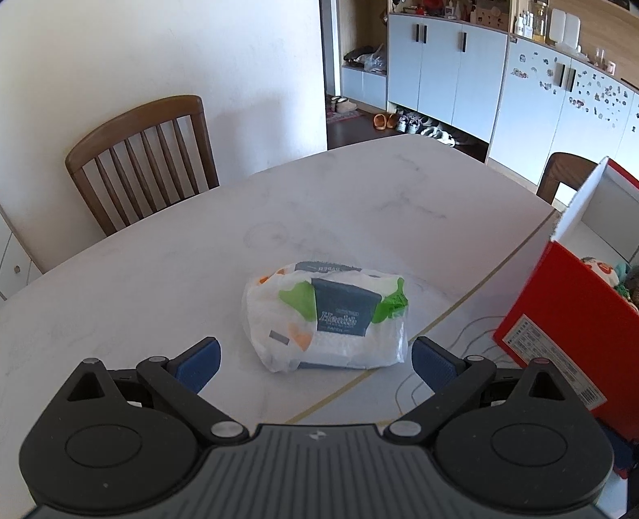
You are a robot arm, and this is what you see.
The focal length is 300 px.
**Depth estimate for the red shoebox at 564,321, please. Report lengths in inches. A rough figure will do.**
around 6 inches

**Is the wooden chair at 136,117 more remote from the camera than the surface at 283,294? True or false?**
true

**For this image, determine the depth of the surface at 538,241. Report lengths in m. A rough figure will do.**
around 0.29 meters

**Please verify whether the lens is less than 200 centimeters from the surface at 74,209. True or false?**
true

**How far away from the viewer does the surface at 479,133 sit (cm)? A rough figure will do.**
around 175 centimeters

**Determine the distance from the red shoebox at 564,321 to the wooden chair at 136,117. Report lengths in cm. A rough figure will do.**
around 99 centimeters

